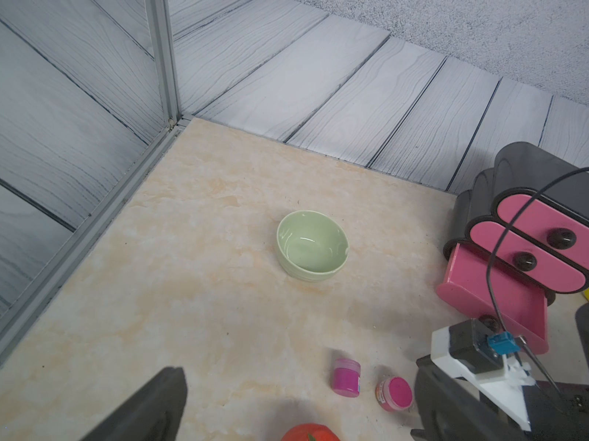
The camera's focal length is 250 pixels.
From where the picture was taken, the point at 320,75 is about 50.5cm away.
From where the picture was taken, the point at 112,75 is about 41.7cm away.
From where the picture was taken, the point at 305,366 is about 31.1cm away.
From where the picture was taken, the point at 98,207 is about 40.9cm away.
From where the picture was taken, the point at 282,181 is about 52.0cm away.
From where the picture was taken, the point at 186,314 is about 31.5cm away.
